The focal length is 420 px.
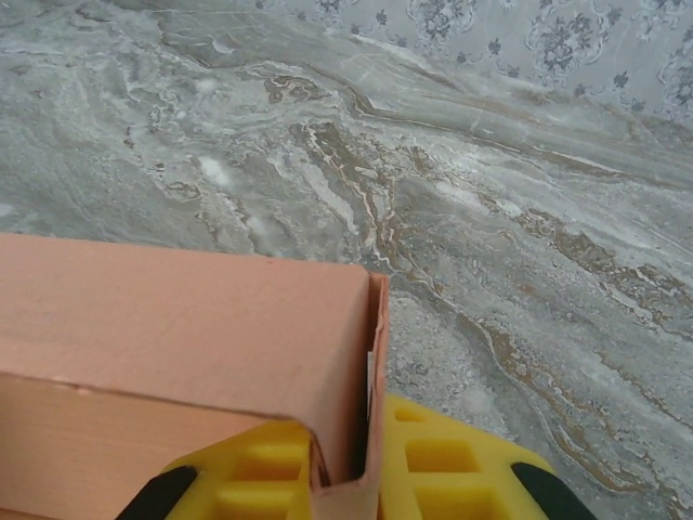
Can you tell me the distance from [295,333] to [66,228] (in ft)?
0.648

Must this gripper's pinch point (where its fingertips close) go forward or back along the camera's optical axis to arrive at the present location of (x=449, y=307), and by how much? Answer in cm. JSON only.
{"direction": "forward", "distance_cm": 11.8}

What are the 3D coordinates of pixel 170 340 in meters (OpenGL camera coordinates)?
(-0.035, -0.016, -0.084)

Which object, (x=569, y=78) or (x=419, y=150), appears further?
(x=569, y=78)

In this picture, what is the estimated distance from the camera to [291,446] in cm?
7.0

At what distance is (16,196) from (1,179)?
2.0 centimetres

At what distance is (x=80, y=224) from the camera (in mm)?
226

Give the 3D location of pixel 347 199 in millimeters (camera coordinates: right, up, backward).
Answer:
(-1, 37, -258)

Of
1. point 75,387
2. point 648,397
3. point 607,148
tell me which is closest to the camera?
point 75,387

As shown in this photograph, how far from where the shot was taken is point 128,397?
75mm

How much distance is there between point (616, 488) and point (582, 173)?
213 millimetres

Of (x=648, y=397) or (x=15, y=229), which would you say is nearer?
(x=648, y=397)

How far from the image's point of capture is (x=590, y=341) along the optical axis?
20.5 cm

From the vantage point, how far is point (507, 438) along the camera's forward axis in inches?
6.73

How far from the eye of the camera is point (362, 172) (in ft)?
0.908

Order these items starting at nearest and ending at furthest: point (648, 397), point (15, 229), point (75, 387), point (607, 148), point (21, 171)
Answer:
point (75, 387)
point (648, 397)
point (15, 229)
point (21, 171)
point (607, 148)

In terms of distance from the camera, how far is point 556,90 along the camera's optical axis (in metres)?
0.381

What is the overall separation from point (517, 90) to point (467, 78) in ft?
0.148

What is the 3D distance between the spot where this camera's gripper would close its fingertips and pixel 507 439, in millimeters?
107

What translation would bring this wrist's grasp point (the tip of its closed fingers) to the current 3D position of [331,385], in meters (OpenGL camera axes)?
(-0.004, 0.012, 0.013)

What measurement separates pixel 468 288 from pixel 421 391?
0.214 ft

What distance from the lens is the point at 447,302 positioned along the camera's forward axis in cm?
21.4

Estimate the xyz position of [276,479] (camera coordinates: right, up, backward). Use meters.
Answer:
(-0.012, -0.036, -0.068)

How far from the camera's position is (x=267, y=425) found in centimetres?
7.9

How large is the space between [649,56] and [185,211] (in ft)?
1.287

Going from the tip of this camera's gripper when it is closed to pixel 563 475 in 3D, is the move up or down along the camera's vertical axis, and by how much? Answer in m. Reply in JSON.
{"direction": "down", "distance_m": 0.048}

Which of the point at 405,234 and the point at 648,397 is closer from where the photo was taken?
the point at 648,397
